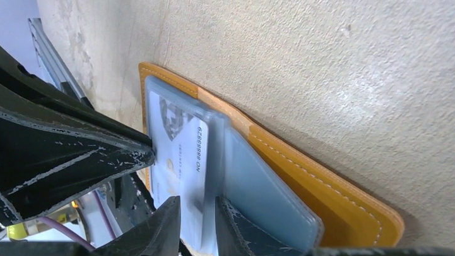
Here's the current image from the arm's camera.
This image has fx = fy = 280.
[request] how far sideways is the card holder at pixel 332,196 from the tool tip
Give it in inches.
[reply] My estimate is 1.8 in right.
